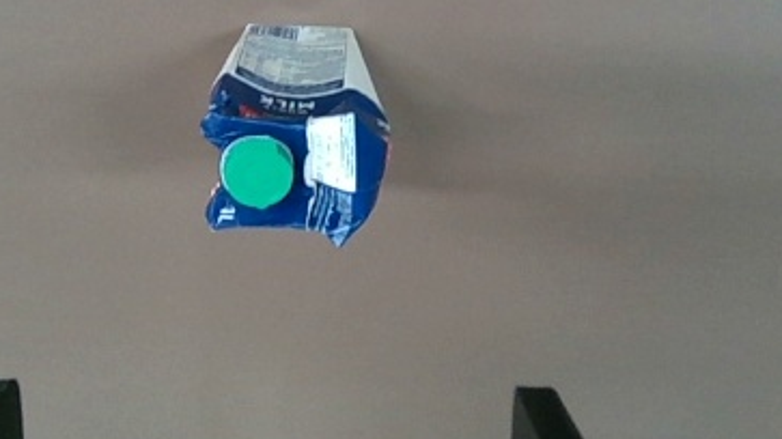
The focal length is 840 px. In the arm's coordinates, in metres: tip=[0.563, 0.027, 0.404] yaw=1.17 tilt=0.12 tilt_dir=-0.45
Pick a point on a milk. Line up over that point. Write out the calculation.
Milk: pixel (291, 156)
Spot straight below the gripper: (303, 124)
Gap right in the picture ≈ -0.006 m
Gap up in the picture ≈ -0.016 m
Picture right, in the arm's axes = (cos(yaw), sin(yaw)) = (cos(1.17), sin(1.17)) = (0.390, 0.921)
Picture up, in the arm's axes = (-sin(yaw), cos(yaw)) = (-0.921, 0.390)
Move = gap right × picture right + gap up × picture up = -0.006 × (0.390, 0.921) + (-0.016) × (-0.921, 0.390) = (0.012, -0.012) m
New position = tip + move = (0.563, 0.027) + (0.012, -0.012) = (0.575, 0.015) m
Length of the move = √(0.012² + (-0.012)²) = 0.017 m
Lined up to begin with (within 0.02 m)? 0.017 < 0.02, so yes
